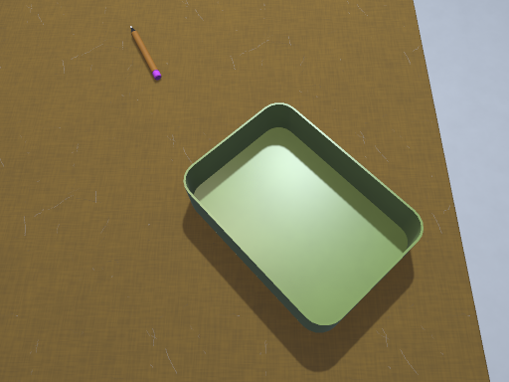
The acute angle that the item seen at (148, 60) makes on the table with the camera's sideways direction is 63 degrees.
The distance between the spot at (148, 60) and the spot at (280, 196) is 27.3 cm.
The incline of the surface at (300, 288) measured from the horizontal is 0 degrees.
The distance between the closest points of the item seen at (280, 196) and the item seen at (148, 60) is 16.2 cm.
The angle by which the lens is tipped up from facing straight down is 25 degrees.
